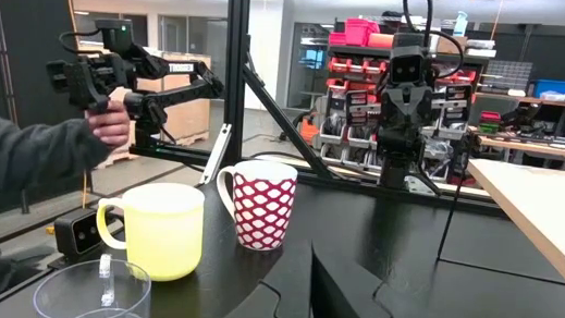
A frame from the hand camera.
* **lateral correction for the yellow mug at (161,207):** Left.
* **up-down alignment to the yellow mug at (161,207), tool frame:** 90 millimeters down.
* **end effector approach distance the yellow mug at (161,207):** 244 millimeters.
